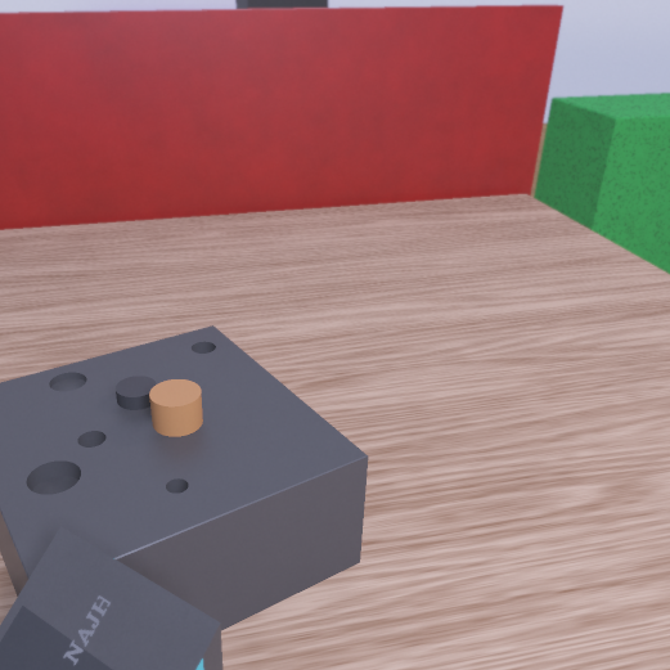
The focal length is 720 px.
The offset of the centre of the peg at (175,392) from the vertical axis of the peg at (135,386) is 3.1 cm.
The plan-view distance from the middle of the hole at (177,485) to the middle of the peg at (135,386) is 7.4 cm.
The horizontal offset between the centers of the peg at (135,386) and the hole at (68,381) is 4.3 cm.
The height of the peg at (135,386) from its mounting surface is 0.8 cm.
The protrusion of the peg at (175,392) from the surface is 1.7 cm.
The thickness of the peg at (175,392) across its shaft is 2.4 cm.
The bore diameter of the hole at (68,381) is 1.9 cm.
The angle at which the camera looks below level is 28 degrees.
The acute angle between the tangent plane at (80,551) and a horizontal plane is 36 degrees.
